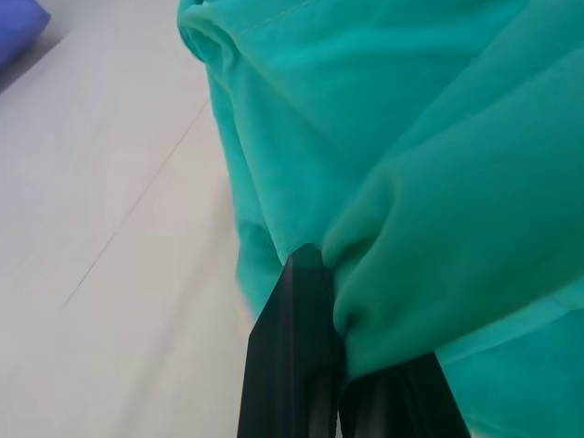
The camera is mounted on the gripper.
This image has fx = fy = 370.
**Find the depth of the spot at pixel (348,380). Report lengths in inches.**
2.4

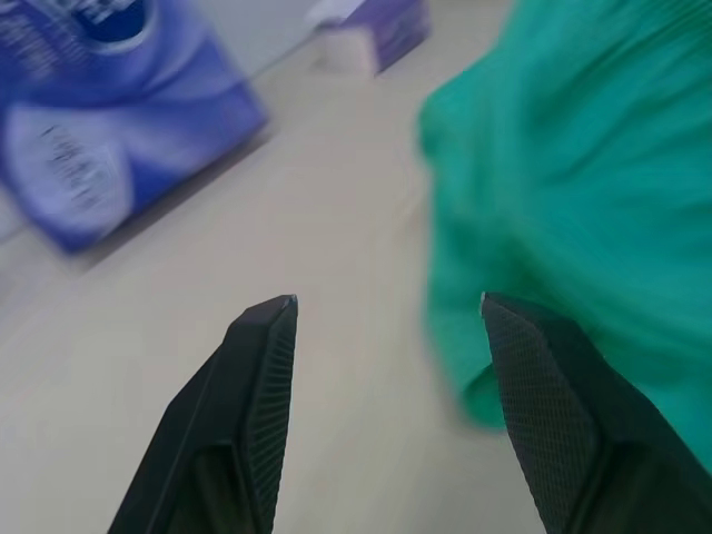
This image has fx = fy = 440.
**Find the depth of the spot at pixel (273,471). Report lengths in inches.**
2.9

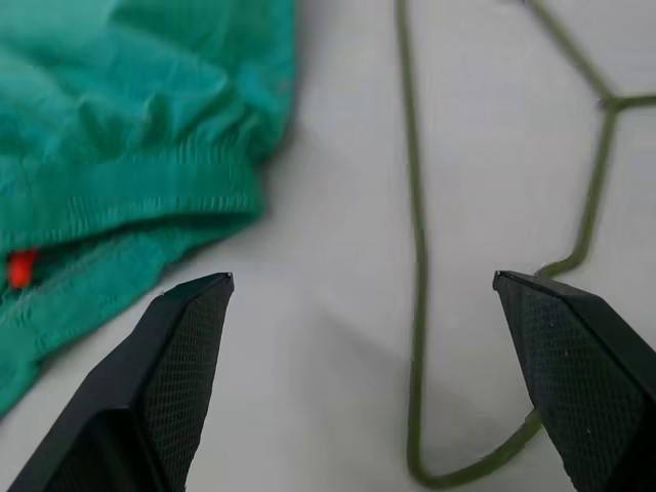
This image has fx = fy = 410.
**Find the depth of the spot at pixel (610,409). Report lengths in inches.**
2.4

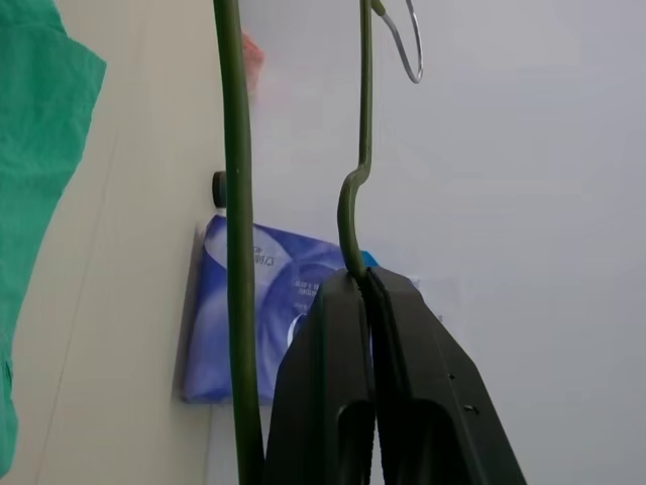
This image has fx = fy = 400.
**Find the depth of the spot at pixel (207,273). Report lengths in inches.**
19.9

